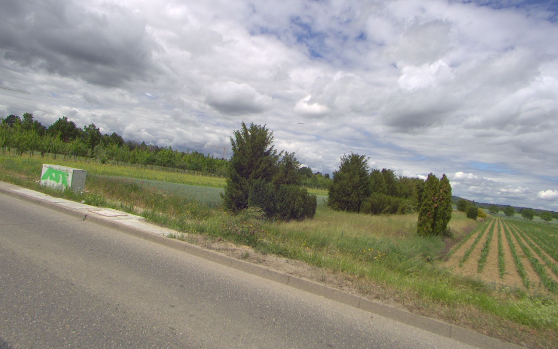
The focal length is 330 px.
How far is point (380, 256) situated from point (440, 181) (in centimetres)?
1282

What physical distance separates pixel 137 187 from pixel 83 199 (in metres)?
11.0

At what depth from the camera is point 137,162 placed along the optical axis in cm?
7666

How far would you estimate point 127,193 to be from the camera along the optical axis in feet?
61.2

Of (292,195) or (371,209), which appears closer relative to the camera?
(292,195)

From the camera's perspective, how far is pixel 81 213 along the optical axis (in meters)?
7.31

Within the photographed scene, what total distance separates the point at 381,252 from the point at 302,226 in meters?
5.35

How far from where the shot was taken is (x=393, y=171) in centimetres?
4407

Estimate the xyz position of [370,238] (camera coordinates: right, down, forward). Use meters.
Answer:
(4.18, 2.77, 15.40)

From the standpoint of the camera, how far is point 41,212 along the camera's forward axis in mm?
7328

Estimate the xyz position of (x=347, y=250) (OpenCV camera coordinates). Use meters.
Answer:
(2.52, 2.69, 12.49)

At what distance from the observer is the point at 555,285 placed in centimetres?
1259

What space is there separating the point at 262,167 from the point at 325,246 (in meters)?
6.94

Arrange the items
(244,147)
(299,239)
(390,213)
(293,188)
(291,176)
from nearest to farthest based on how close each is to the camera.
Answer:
(299,239), (244,147), (293,188), (291,176), (390,213)

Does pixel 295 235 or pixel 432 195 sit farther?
pixel 432 195

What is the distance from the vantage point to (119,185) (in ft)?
63.3

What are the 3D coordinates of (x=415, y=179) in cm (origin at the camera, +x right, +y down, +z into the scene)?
(2297, 81, 5747)

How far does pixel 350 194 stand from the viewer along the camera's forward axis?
31.1 metres

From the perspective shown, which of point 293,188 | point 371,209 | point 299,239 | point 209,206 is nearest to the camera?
point 299,239

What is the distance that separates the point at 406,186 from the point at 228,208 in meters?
37.4

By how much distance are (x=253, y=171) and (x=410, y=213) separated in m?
30.0

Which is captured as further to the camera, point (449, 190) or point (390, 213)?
point (390, 213)

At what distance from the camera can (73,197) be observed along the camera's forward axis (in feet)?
29.9
